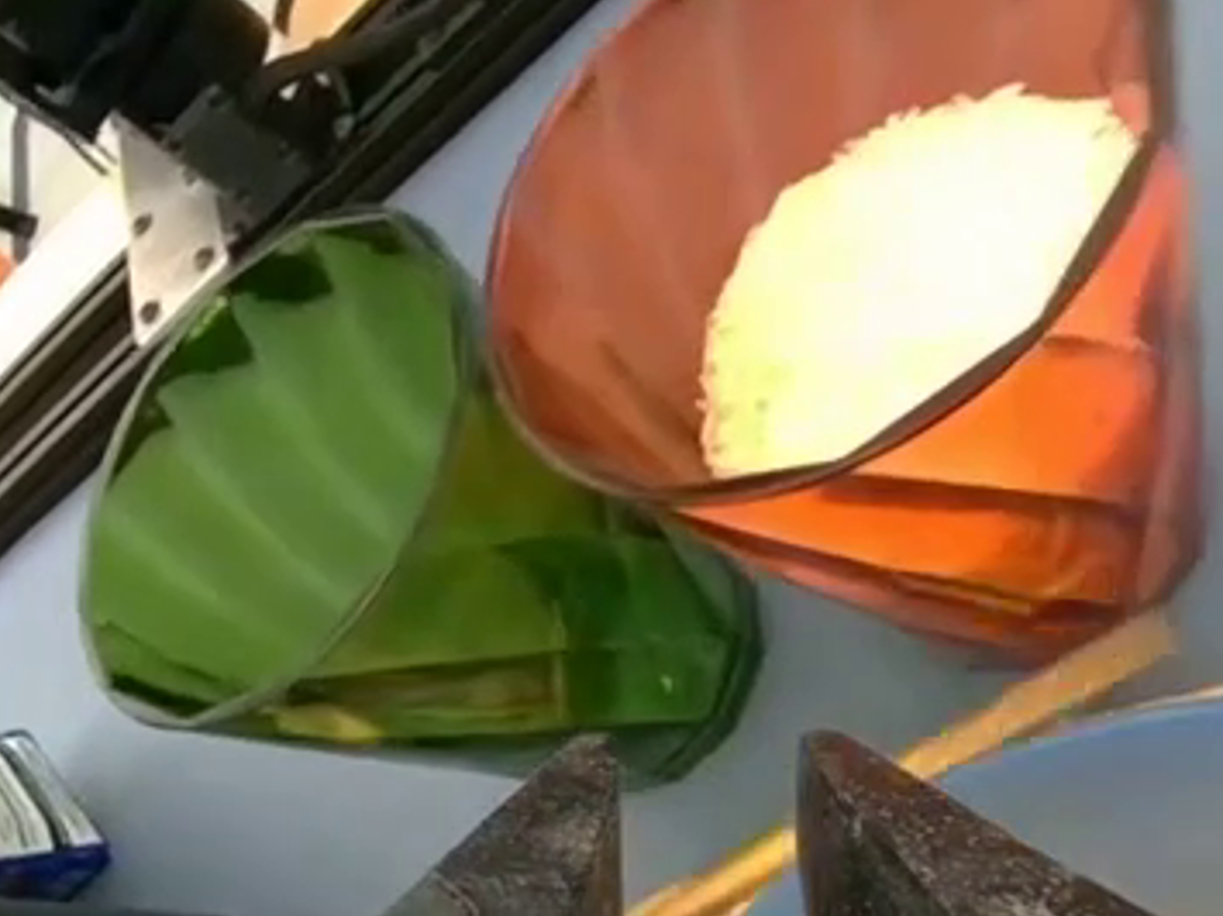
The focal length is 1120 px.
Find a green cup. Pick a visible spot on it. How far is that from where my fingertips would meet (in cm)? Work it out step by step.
Where the fingertips would meet: pixel (729, 790), depth ≈ 11.0 cm
Green cup: pixel (535, 600), depth ≈ 17.2 cm
Ahead = object depth − fingertip depth = 17.2 − 11.0 = 6.2 cm
Right of the fingertips ≈ -2.4 cm
Down from the fingertips ≈ -1.8 cm
Straight-line distance = √(ahead² + right² + down²) = √(6.2² + (-2.4)² + (-1.8)²) = 6.9 cm
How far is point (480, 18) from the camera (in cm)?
34.8
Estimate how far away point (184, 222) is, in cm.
40.9
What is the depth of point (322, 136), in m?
0.38
